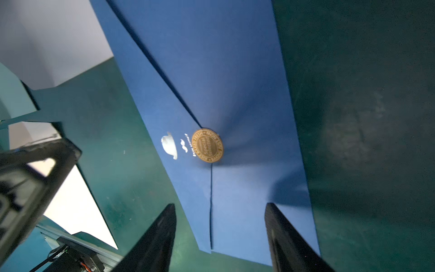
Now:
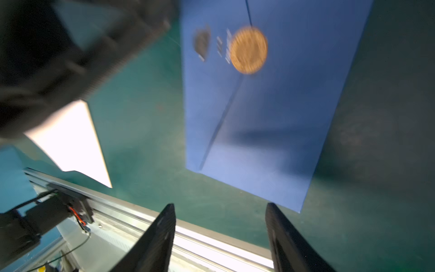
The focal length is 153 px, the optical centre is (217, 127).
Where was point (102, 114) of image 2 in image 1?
[97, 188]
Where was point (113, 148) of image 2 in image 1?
[112, 216]
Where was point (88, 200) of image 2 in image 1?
[97, 255]
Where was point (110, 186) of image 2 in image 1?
[116, 248]
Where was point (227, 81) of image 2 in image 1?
[199, 175]
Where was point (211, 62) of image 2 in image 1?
[181, 159]
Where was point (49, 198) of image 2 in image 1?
[61, 255]
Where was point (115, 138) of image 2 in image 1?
[112, 208]
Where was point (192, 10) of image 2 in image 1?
[156, 119]
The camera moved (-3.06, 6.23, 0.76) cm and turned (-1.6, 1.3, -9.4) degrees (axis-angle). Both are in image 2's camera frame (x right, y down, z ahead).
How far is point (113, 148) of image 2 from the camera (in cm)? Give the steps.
In image 1: (112, 216)
Lens distortion: small, but non-square pixels can throw off triangulation
Depth by eye ≈ 22.1 cm
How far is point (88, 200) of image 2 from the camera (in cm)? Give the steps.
In image 1: (97, 255)
Lens distortion: small, but non-square pixels can throw off triangulation
Depth by eye ≈ 34.3 cm
